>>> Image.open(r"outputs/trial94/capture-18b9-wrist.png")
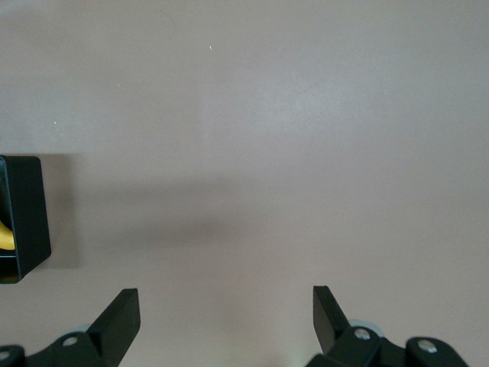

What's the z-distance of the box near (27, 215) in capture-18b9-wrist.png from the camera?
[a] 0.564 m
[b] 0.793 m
a
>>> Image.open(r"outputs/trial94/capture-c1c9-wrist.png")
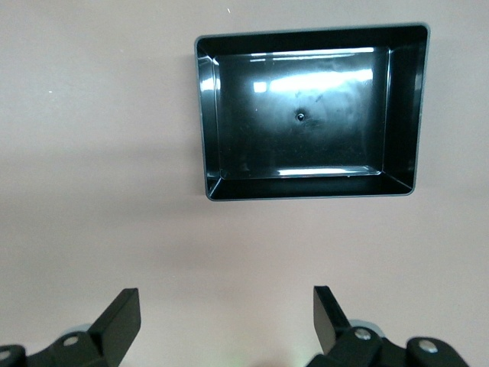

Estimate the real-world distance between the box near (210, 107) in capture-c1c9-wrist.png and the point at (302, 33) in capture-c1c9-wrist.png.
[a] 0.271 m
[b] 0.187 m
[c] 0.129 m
b
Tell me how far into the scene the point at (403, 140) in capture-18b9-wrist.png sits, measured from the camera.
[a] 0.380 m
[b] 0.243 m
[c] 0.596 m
c
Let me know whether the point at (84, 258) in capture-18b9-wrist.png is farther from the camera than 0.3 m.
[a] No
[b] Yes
b
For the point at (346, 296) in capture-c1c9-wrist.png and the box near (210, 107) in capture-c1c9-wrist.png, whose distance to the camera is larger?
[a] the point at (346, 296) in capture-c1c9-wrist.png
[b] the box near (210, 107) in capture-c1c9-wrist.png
a
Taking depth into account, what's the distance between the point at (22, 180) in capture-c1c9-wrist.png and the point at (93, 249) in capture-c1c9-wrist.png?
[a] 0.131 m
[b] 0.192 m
b
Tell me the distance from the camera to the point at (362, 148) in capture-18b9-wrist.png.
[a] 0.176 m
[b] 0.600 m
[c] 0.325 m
b
